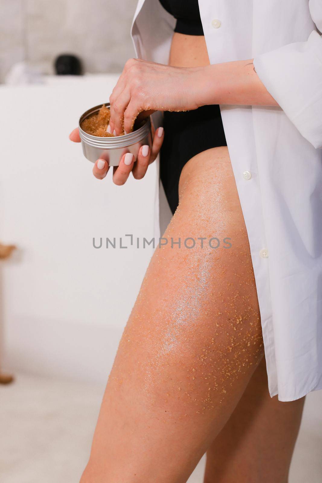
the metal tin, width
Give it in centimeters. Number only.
8.3

